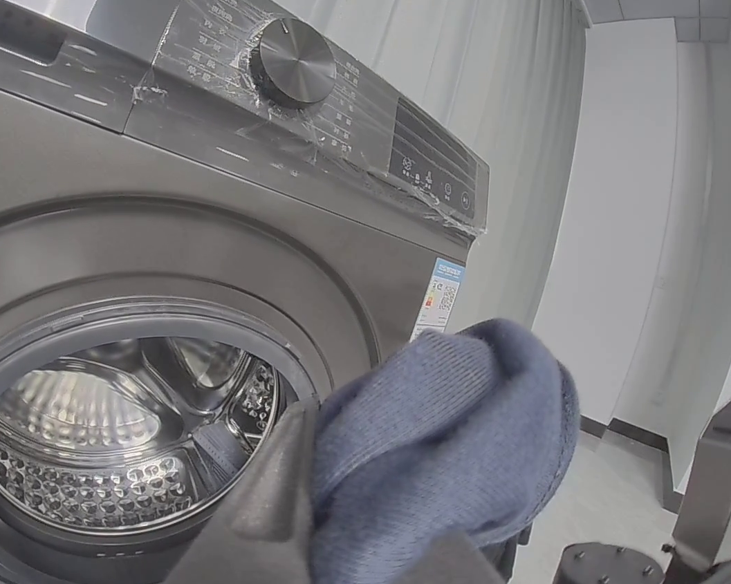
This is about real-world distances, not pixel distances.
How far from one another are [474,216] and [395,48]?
813mm

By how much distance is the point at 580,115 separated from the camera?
2.262 meters

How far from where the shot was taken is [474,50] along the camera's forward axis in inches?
46.49

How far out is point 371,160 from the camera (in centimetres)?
26.2

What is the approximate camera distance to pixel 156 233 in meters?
0.191

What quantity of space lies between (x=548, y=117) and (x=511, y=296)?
106.3cm

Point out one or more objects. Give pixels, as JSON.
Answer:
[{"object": "garment", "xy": [449, 460]}]

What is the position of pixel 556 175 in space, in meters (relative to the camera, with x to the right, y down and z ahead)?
(1.240, -0.691, 2.096)

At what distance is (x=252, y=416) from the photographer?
589 mm

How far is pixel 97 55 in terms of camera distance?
12.1 centimetres

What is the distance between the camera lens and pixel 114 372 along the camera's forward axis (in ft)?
1.516

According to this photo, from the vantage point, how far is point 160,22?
0.443 feet

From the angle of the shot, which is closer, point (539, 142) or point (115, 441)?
point (115, 441)

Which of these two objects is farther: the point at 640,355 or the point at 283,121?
the point at 640,355

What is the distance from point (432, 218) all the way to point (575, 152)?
2.601 meters

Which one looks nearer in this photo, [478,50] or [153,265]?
[153,265]

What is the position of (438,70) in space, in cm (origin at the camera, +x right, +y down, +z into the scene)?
(26.7, -73.7, 106.1)

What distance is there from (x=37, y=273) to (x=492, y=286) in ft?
5.988
